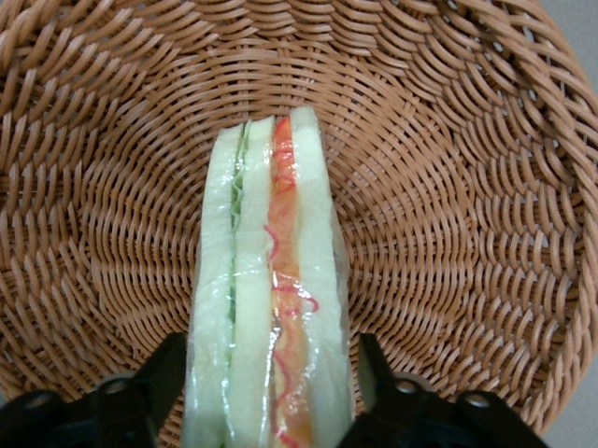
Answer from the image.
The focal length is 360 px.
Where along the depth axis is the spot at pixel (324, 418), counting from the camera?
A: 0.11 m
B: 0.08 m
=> A
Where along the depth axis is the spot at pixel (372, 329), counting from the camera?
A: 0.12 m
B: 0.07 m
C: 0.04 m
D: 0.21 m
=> D
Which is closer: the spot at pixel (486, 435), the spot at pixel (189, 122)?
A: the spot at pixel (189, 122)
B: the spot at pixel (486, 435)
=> B
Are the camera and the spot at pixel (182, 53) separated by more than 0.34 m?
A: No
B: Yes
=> A
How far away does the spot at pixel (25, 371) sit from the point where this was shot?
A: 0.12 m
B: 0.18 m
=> B
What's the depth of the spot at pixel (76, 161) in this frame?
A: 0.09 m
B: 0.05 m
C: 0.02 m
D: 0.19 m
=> D
